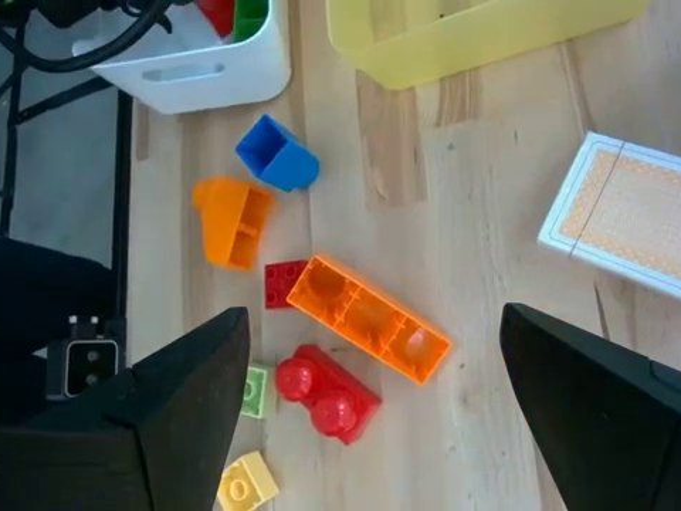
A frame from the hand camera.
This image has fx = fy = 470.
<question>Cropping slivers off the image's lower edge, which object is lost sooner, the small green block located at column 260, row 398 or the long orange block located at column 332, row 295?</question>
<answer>the small green block</answer>
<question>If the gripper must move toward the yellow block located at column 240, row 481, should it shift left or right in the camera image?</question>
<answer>left</answer>
